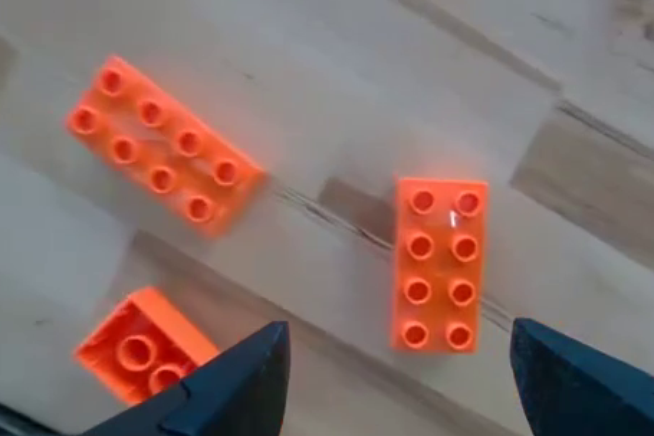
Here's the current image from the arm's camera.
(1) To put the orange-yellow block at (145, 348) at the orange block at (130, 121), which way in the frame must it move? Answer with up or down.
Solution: up
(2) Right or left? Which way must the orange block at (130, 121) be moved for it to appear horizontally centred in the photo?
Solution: right
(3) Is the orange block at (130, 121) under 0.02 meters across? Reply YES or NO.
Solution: NO
